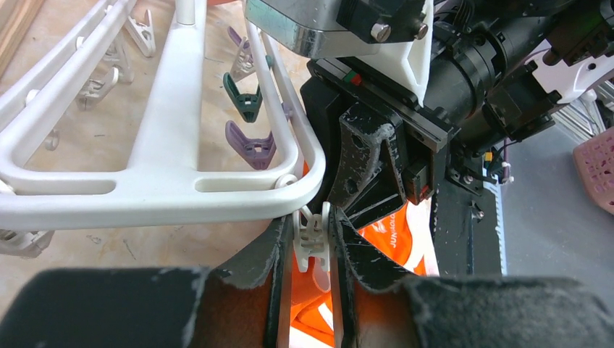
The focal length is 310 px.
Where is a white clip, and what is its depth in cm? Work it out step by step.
Position in the image: (96, 88)
Edges: (78, 107), (117, 68)
Size in the image = sqrt((117 - 78)^2 + (107 - 68)^2) = 55 px
Actual size: about 4.9 cm
Distance from the camera = focal length * actual size / size in the image = 310 * 4.9 / 55 = 27.6 cm
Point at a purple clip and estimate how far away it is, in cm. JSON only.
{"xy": [233, 34], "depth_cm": 38.8}
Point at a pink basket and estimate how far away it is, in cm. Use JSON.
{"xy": [594, 154], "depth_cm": 64.2}
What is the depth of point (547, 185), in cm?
58.4
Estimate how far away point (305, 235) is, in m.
0.144
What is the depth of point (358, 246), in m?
0.096
